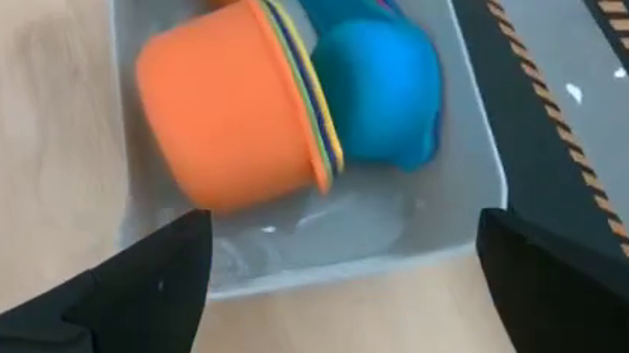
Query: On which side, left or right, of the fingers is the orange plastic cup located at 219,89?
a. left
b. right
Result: a
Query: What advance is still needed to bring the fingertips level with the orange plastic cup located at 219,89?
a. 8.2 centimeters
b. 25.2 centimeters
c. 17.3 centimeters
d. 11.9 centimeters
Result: a
